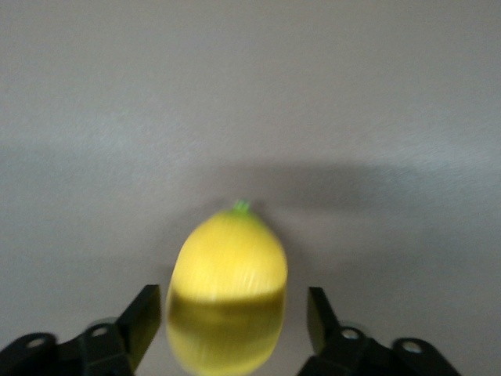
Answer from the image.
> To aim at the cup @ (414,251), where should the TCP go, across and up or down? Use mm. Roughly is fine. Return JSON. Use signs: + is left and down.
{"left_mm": null, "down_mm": null}
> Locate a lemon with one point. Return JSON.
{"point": [228, 292]}
